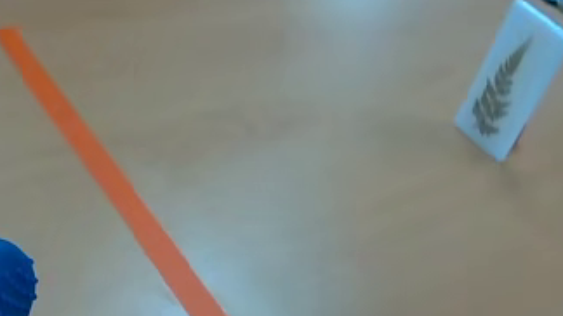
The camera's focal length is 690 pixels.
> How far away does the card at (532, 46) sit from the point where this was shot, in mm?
498 millimeters.
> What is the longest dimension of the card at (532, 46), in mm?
107 millimeters.
